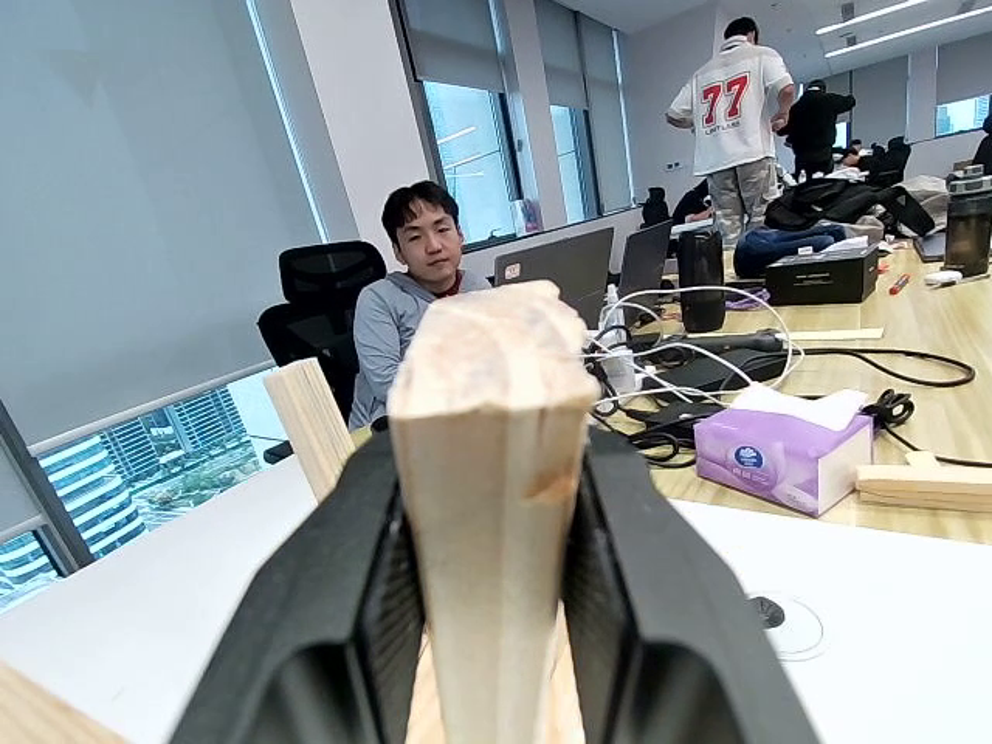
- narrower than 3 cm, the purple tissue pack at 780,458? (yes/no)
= No
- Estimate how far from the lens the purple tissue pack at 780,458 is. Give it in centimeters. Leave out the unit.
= 42.5
